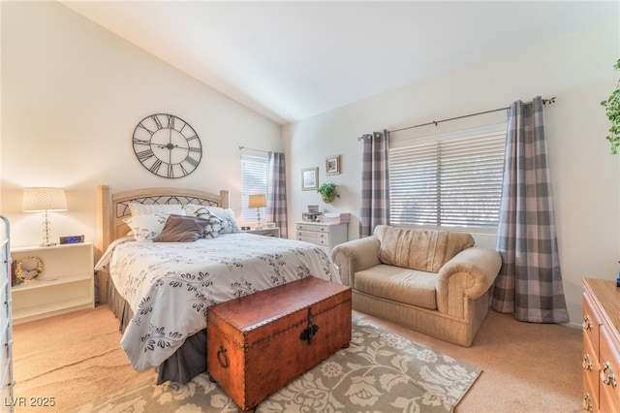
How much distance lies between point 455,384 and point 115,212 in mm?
3791

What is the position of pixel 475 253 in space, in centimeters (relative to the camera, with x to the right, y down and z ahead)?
(145, 41, 230)

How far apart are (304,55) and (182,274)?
8.79 feet

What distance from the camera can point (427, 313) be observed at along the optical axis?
2.22 m

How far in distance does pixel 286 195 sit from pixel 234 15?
289 centimetres

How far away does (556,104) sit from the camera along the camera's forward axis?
2.39m

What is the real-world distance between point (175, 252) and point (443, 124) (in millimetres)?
3124

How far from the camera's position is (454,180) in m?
3.02

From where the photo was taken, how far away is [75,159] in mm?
2986

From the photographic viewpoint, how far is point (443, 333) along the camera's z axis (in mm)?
2139

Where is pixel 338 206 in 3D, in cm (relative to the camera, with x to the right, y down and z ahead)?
(45, 1, 414)

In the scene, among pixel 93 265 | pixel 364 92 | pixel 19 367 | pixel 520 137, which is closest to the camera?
pixel 19 367

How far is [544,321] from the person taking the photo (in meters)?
2.38

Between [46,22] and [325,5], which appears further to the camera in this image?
[46,22]

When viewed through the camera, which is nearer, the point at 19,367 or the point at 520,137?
the point at 19,367

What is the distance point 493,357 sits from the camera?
6.32 feet

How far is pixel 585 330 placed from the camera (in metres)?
1.38

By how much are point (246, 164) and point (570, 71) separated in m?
4.13

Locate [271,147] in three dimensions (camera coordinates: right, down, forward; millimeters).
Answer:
(-719, -1101, 4918)

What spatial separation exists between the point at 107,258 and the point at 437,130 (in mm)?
3983

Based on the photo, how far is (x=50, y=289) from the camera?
285 cm

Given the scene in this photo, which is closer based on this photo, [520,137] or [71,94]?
[520,137]

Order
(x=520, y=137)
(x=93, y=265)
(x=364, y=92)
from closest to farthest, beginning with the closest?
(x=520, y=137) < (x=93, y=265) < (x=364, y=92)
